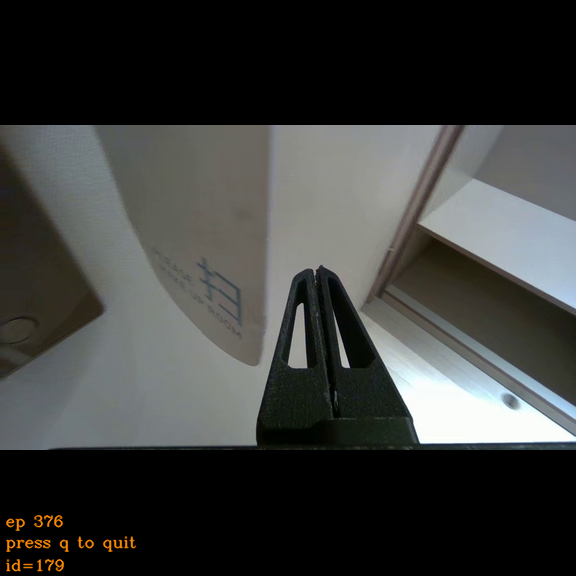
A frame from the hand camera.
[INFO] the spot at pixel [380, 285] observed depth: 1098 mm
